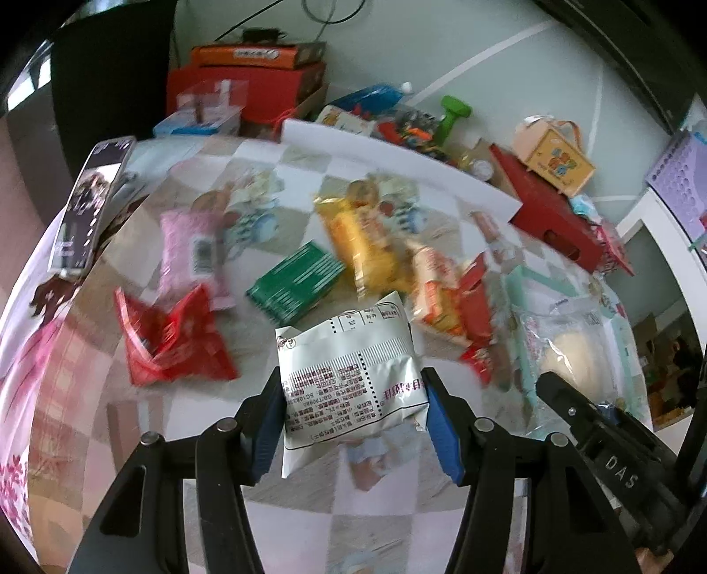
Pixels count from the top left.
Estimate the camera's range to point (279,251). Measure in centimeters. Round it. It's about 24 centimeters away.
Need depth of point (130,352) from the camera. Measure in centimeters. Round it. 13 centimeters.
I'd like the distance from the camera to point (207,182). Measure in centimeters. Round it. Its depth is about 26 centimeters.
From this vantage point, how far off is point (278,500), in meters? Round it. I'd estimate 0.14 meters.
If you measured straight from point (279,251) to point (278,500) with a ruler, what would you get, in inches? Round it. Best guess: 8 inches.
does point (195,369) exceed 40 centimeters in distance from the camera No.
